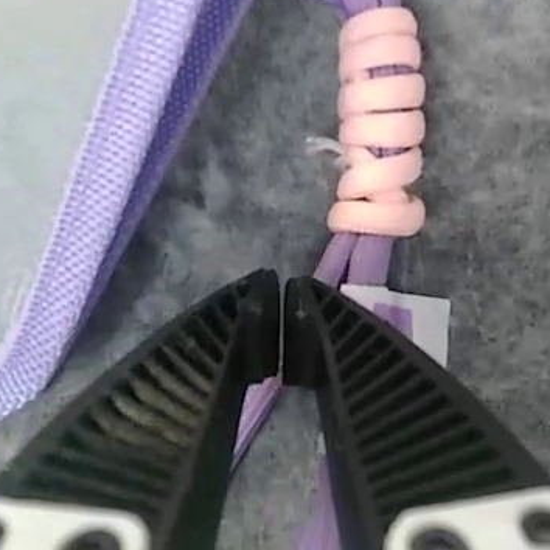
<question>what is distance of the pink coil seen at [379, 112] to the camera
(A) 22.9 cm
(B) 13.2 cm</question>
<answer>(B) 13.2 cm</answer>
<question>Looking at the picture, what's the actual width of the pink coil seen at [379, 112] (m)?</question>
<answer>0.016 m.</answer>
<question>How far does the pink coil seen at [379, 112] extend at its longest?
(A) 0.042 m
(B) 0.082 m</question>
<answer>(A) 0.042 m</answer>
